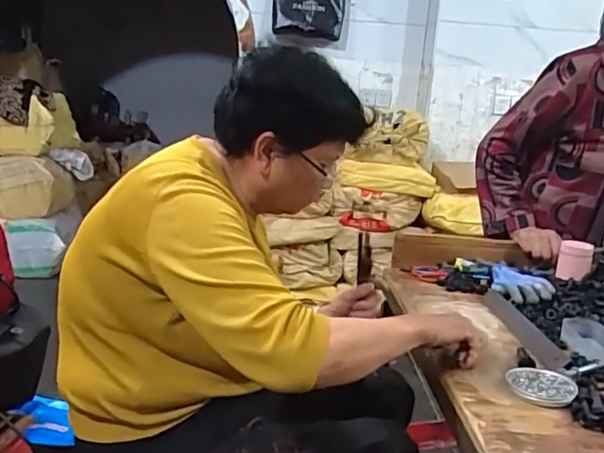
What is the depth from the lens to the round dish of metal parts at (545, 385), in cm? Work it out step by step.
Opposite edges: (504, 377), (577, 395)
Real size parallel to the image plane ≈ 10.2 cm
Size in pixels = √((577 − 504)² + (395 − 377)²) = 75 px
Focal length ≈ 540 px
Distance = focal length × real size ÷ size in pixels = 540 × 10.2 ÷ 75 = 73.4 cm
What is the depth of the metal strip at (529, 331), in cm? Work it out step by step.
Opposite edges: (483, 296), (562, 367)
Real size parallel to the image plane ≈ 18.7 cm
Size in pixels = √((562 − 483)² + (367 − 296)²) = 106 px
Distance = focal length × real size ÷ size in pixels = 540 × 18.7 ÷ 106 = 95.3 cm
